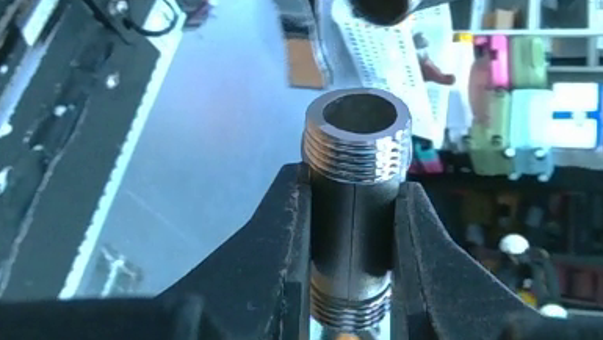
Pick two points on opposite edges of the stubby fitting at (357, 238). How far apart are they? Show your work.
Actual size ≈ 4.7 cm
Endpoints: (357, 90), (357, 332)
Size in the image = 332 - 90 = 242 px
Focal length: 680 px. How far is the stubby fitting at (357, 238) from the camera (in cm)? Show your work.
Depth = focal length · actual size / size in the image = 680 · 4.7 / 242 = 13.2 cm
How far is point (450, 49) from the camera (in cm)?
120.4
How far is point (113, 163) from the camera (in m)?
0.476
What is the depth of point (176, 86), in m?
0.556
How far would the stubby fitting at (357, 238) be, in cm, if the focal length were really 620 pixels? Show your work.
Depth = focal length · actual size / size in the image = 620 · 4.7 / 242 = 12.0 cm
